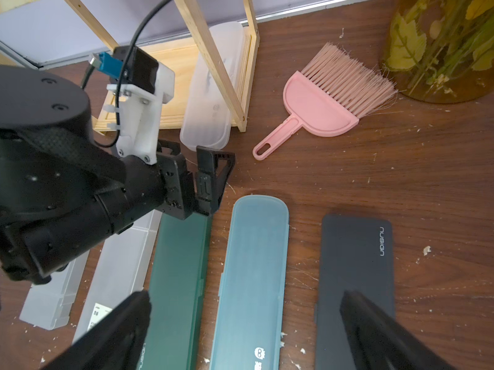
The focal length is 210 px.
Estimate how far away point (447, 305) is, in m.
0.203
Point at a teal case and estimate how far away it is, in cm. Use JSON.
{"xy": [247, 338], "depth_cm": 23.1}
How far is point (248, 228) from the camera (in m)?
0.270
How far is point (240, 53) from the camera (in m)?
0.340
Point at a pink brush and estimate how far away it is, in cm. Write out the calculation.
Pixel: (336, 91)
Endpoints: (263, 159), (363, 66)
Apparent size = √((363 − 263)² + (159 − 66)²) = 137 px
True size ≈ 19.2 cm
Depth = focal length × true size ÷ apparent size = 210 × 19.2 ÷ 137 = 29.4 cm
